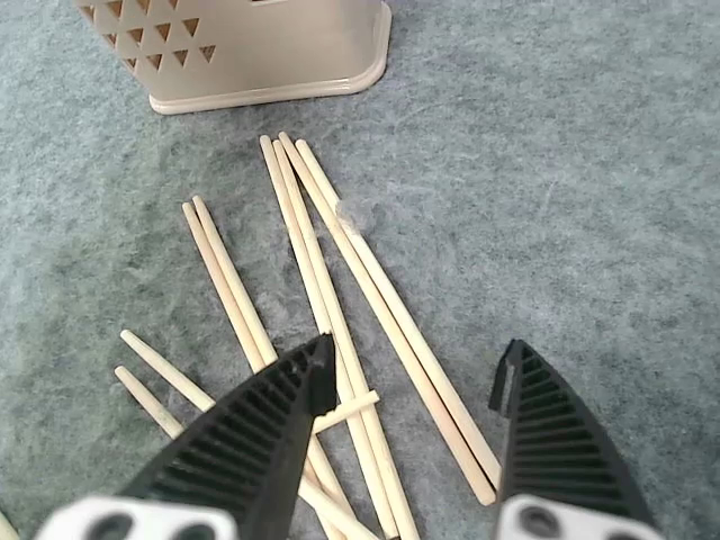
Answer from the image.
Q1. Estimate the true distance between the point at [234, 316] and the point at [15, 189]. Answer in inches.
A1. 7.0

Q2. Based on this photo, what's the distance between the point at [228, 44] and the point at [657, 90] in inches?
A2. 7.8

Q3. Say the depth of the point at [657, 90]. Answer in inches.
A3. 8.8

